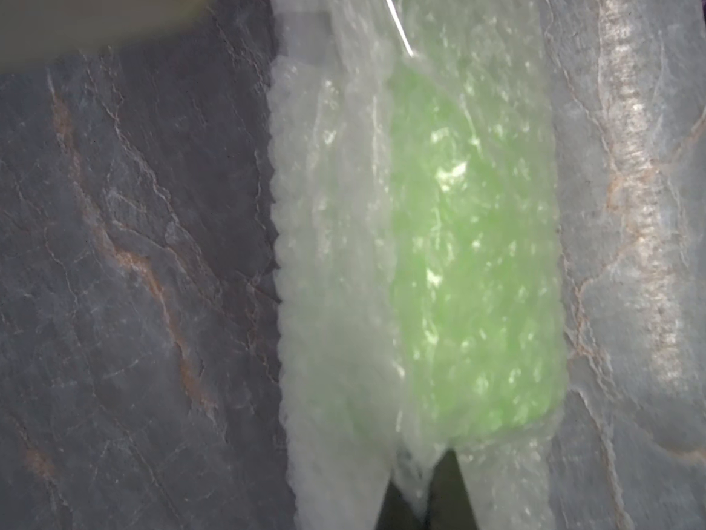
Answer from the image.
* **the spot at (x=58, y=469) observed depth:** 0.241m
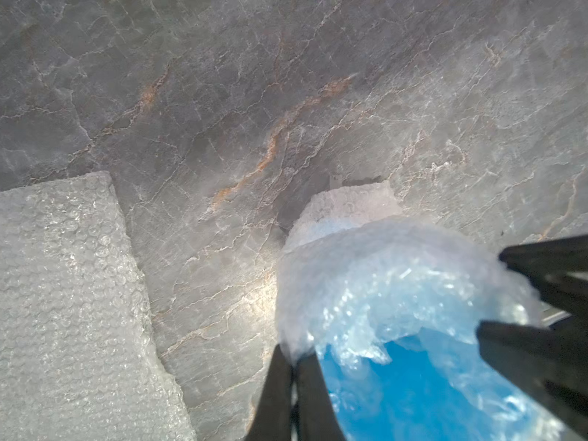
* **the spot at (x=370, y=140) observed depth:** 0.237m
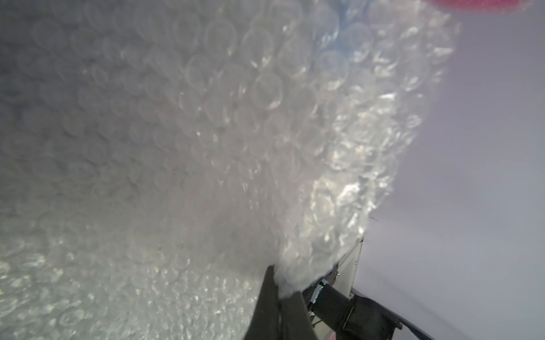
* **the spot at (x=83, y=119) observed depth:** 0.073m
